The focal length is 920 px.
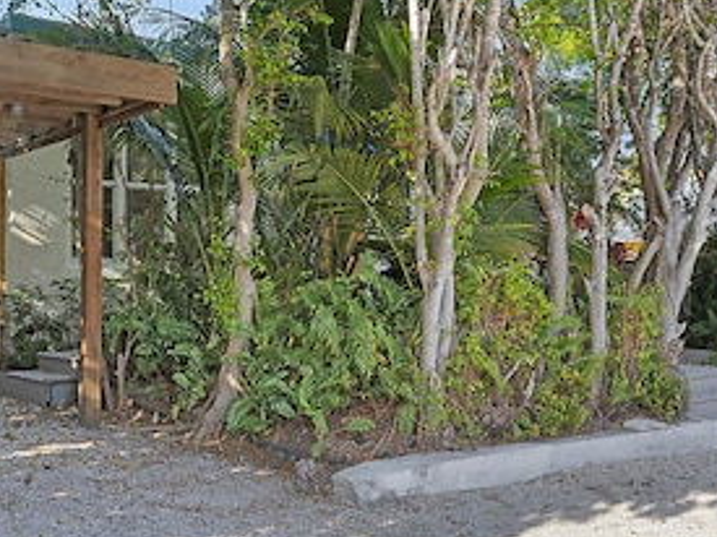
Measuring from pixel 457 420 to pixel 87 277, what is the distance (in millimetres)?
3291

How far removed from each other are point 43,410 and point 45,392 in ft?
0.93

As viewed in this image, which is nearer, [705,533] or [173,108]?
[705,533]

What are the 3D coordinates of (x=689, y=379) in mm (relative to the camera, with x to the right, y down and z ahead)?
(2862, 971, 8471)

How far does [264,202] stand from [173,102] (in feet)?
3.53

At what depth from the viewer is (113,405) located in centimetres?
778

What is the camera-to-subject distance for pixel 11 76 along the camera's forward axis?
6.26m

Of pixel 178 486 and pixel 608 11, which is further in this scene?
pixel 608 11

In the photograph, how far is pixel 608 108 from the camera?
7795 mm

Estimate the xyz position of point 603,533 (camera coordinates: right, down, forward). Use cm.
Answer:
(127, 139, 504)

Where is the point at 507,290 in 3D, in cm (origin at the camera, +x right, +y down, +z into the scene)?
(104, 16, 678)

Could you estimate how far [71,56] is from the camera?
6.56 meters

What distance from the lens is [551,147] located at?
7936mm

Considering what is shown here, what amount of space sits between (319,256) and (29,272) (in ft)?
16.0

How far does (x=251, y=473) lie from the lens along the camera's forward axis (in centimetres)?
593

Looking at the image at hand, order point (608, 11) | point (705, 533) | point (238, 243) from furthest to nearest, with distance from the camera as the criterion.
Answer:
point (608, 11)
point (238, 243)
point (705, 533)

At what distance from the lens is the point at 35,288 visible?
10116 mm

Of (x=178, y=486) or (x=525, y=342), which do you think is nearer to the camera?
(x=178, y=486)

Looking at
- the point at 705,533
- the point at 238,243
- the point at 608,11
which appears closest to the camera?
the point at 705,533

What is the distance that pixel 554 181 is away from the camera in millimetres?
7616

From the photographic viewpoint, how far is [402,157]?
658 centimetres

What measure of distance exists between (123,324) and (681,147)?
5.40 m

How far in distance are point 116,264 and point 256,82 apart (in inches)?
160
